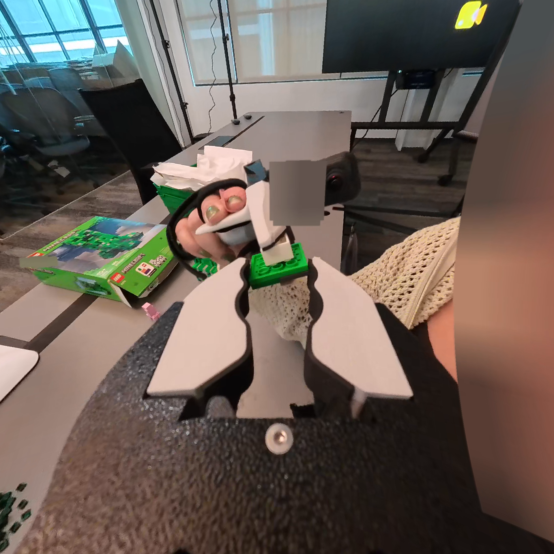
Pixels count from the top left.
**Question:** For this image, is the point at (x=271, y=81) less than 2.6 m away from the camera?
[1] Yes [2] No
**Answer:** [2] No

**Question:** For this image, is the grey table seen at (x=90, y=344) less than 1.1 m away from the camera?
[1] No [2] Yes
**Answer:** [2] Yes

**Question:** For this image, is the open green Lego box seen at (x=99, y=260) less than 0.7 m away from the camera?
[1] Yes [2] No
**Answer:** [1] Yes

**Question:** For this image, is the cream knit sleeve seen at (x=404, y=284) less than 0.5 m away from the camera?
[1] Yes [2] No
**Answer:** [1] Yes

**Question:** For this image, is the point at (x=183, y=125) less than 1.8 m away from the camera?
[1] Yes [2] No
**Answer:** [2] No

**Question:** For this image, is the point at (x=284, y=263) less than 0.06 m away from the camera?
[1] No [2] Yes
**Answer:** [1] No

